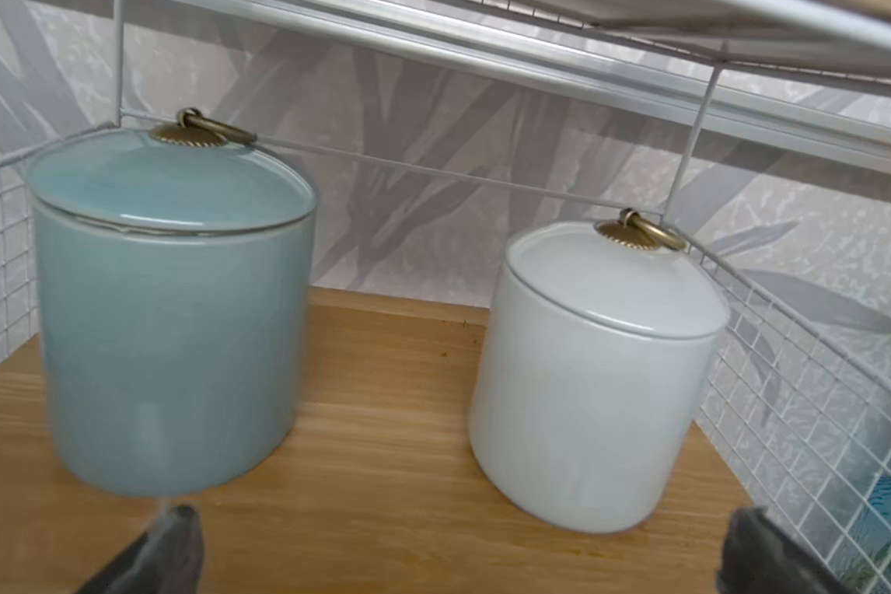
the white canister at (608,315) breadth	7.0 centimeters
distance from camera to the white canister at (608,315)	14.9 centimeters
